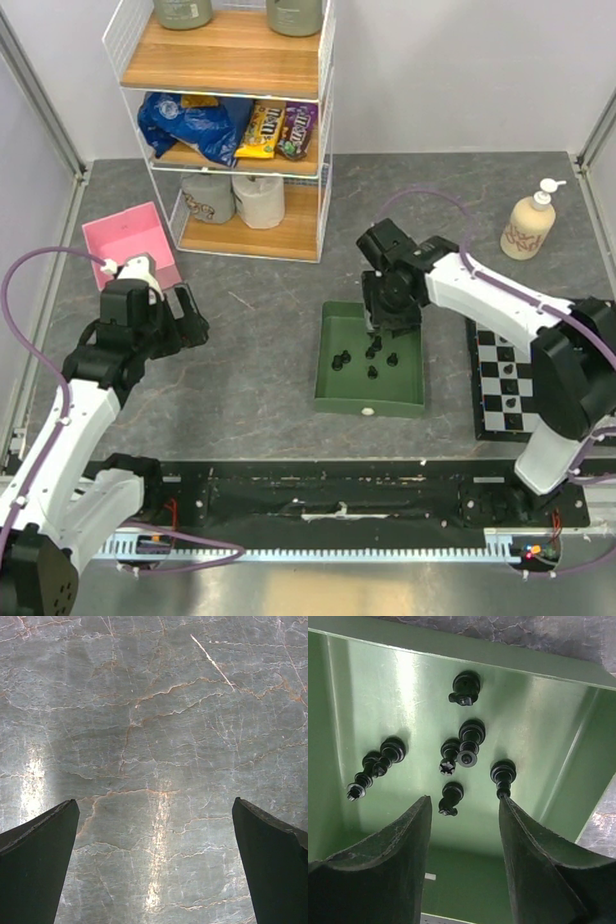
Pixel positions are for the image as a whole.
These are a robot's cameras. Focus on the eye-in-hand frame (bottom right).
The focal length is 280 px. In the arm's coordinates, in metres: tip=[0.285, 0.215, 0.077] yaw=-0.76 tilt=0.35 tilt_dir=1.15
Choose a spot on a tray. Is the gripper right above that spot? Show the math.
Tray: pixel (312, 745)
Going straight down, the gripper lands at: (472, 763)
Gap right in the picture ≈ -0.107 m
Gap up in the picture ≈ 0.012 m
Picture right, in the arm's axes = (cos(yaw), sin(yaw)) = (cos(-0.76), sin(-0.76)) = (0.725, -0.689)
Picture up, in the arm's axes = (-sin(yaw), cos(yaw)) = (0.689, 0.725)
Move = gap right * picture right + gap up * picture up = -0.107 * (0.725, -0.689) + 0.012 * (0.689, 0.725) = (-0.069, 0.082) m
Target = tip + move = (0.285, 0.215) + (-0.069, 0.082) = (0.216, 0.297) m
Length of the move = sqrt((-0.069)^2 + 0.082^2) = 0.107 m
Lined up (within 0.02 m)? 0.107 >= 0.02, so no
